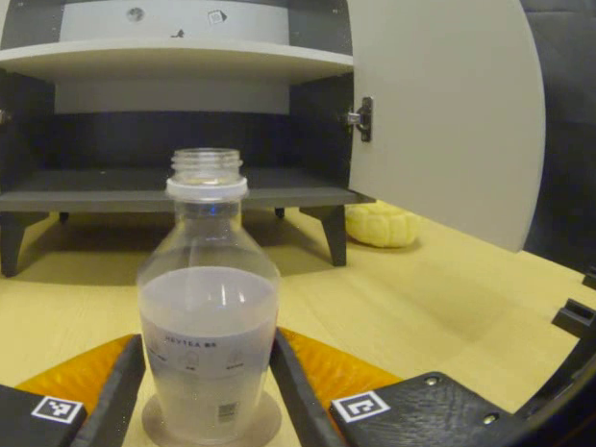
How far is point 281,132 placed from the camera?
22.63 inches

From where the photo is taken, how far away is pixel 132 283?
355 mm

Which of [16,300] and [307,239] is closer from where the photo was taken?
[16,300]

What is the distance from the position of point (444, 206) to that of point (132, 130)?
0.50 metres

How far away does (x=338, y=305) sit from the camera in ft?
1.24

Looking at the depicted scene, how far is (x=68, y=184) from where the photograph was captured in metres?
0.32

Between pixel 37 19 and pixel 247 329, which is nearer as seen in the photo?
pixel 247 329

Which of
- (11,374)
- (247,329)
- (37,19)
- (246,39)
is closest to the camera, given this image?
(247,329)

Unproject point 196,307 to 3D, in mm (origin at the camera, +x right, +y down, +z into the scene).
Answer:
(-34, 35, 102)

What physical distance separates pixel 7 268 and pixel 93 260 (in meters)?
0.14

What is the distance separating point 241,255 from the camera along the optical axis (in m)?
0.12

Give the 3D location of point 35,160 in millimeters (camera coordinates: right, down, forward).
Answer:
(-406, -104, 342)

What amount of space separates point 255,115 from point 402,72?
1.073ft

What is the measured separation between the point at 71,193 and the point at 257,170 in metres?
0.30

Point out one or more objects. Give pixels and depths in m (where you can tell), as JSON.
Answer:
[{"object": "cabinet", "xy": [172, 62], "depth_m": 0.313}, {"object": "clear plastic bottle", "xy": [209, 331]}]

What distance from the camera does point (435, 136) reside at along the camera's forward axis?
0.900ft

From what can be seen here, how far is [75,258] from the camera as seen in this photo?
37.2cm

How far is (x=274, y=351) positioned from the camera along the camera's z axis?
0.456 feet
